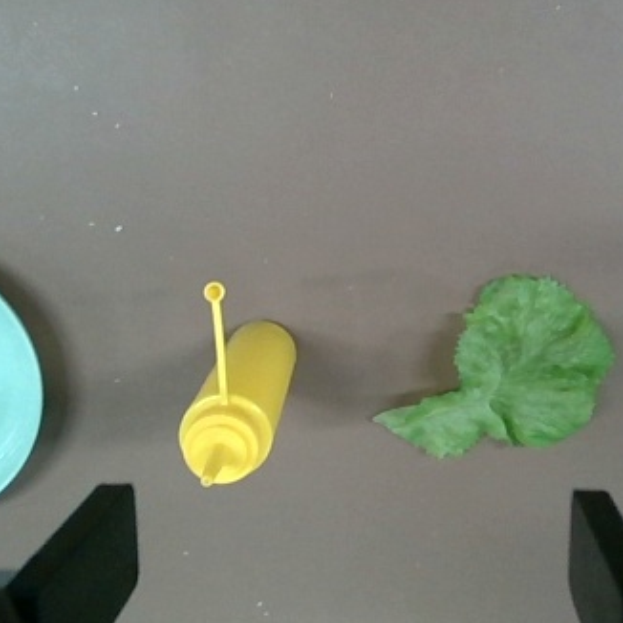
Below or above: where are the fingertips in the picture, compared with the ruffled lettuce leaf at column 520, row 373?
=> Below.
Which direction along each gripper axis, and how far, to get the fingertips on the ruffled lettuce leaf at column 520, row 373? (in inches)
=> Right 3.6 in, then down 3.0 in, then forward 13.6 in.
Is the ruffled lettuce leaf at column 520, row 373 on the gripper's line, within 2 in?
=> No.
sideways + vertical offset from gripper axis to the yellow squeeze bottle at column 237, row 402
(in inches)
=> Left 3.0 in, then down 2.0 in.
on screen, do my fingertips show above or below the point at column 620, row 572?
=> Above.
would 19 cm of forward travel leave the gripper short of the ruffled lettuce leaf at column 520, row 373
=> Yes.
